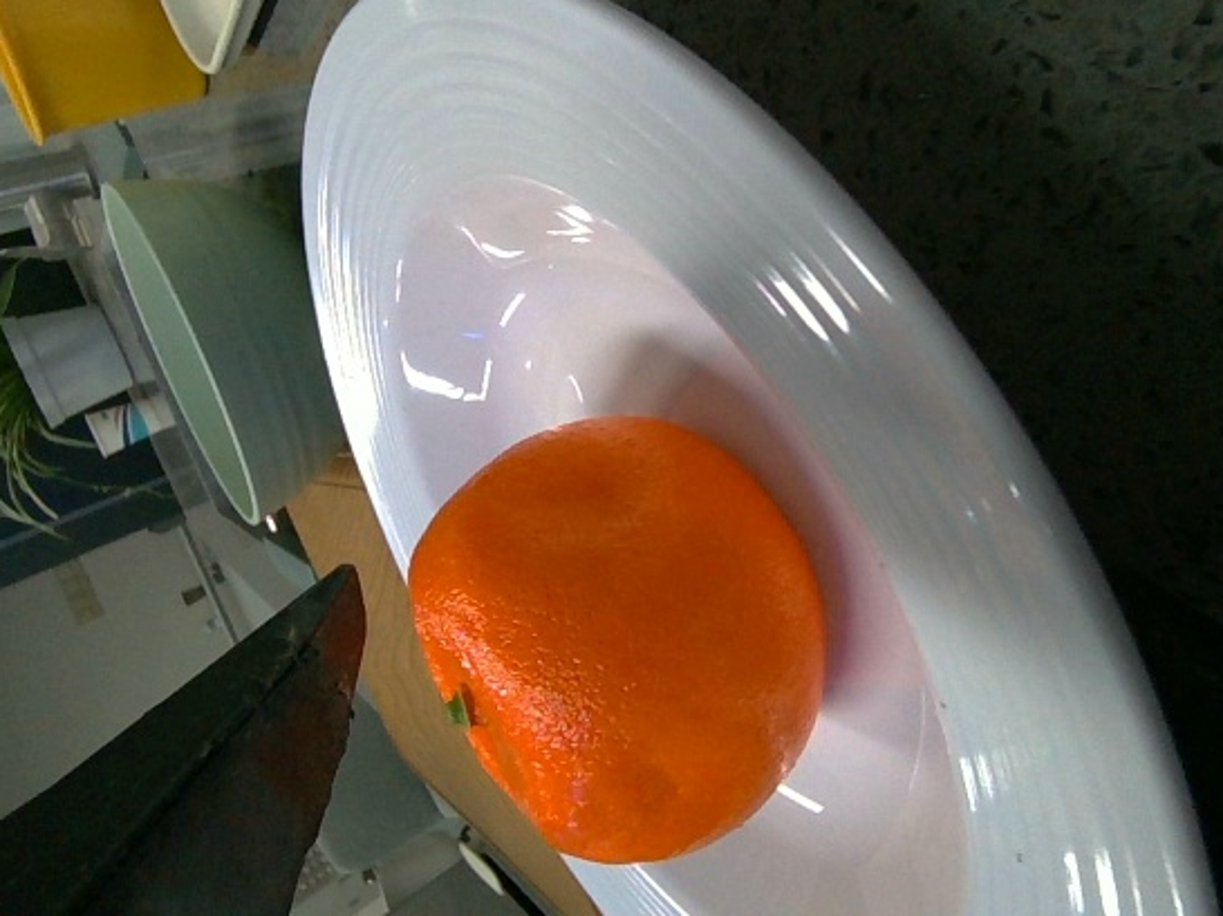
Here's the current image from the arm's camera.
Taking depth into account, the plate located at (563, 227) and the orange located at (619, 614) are 65 mm apart.
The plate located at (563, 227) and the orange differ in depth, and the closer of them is the orange.
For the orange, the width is 59 mm.
